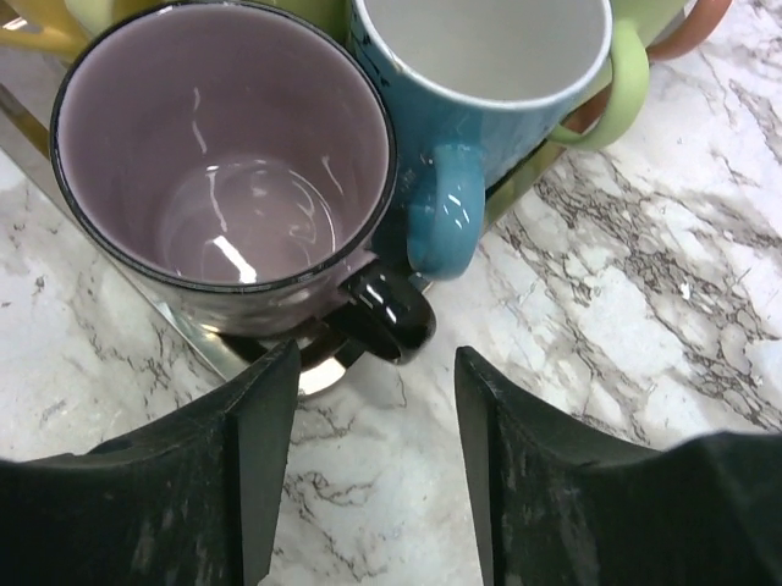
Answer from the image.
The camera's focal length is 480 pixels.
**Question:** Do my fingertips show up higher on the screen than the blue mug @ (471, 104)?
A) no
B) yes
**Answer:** A) no

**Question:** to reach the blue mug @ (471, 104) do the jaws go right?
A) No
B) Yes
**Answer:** B) Yes

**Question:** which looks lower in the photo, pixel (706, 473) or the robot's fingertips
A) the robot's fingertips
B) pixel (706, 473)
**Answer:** B) pixel (706, 473)

